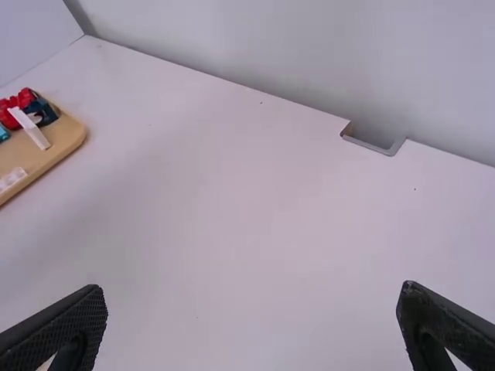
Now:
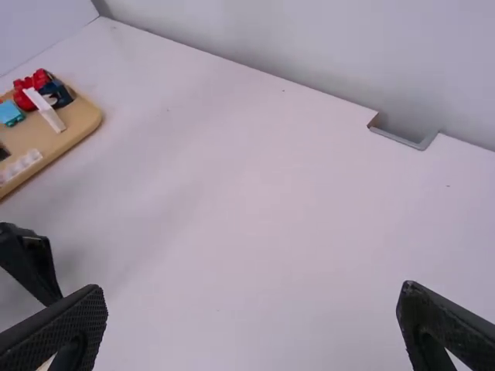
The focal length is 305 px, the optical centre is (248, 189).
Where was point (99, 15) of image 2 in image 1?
[84, 34]
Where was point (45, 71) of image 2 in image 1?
[30, 90]
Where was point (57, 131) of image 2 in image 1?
[42, 148]
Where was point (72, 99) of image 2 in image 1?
[57, 117]
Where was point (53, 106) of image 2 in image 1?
[38, 124]
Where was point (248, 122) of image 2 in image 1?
[228, 134]
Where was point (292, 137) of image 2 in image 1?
[270, 147]
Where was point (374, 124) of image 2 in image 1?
[346, 132]
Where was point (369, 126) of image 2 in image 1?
[342, 134]
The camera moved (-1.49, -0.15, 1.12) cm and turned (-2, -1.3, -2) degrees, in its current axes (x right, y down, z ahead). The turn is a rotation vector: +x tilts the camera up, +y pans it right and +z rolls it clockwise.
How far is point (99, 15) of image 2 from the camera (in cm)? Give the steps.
Match in image 1: (84, 34)
Lens distortion: small
Corrected for the turn = (84, 34) rotated by (2, 1.3, 2) degrees = (96, 17)
Disparity in x = 96 − 99 = -3 px, too small to triangulate
Estimated depth ≈ 73.2 cm
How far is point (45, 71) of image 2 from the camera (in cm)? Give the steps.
Match in image 1: (30, 90)
Lens distortion: small
Corrected for the turn = (30, 90) rotated by (2, 1.3, 2) degrees = (41, 72)
Disparity in x = 41 − 45 = -4 px, too small to triangulate
Estimated depth ≈ 54.6 cm
